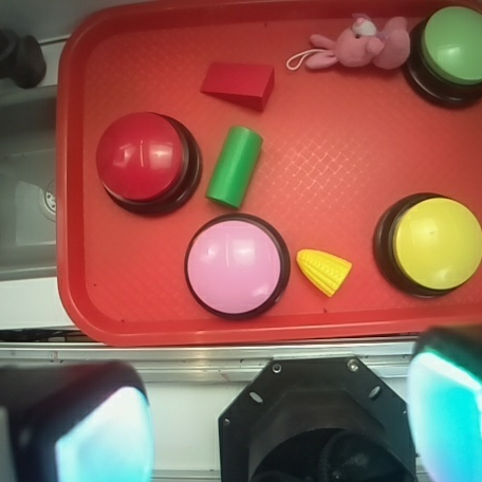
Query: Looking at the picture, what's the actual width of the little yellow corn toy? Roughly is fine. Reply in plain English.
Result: Approximately 28 millimeters.
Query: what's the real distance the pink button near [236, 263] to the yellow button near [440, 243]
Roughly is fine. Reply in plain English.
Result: Approximately 164 millimeters.
